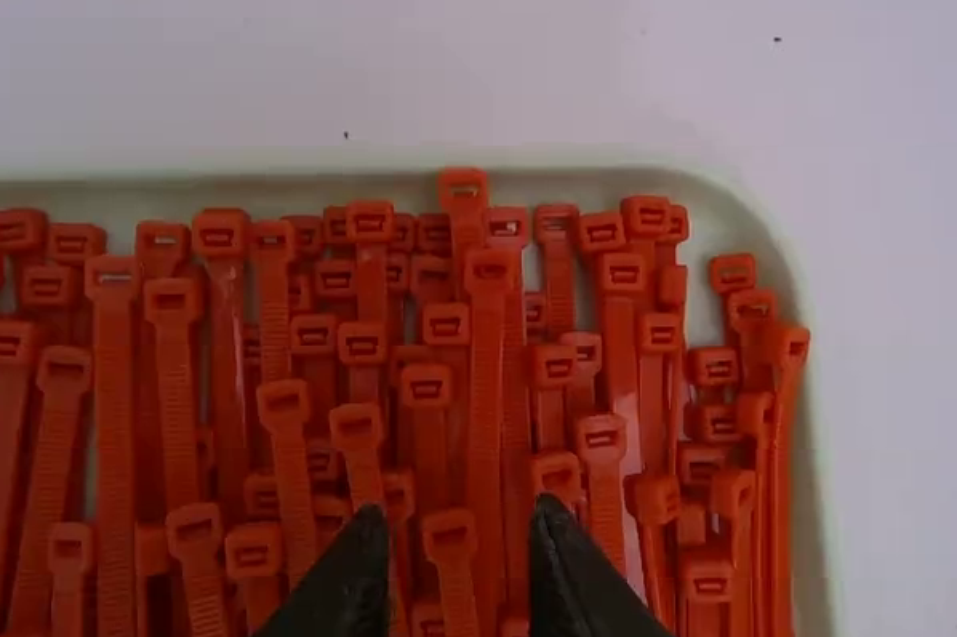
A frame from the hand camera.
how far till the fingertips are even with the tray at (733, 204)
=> 2.4 in
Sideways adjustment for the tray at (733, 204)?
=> right by 2.4 in
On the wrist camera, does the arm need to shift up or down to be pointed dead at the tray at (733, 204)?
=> up
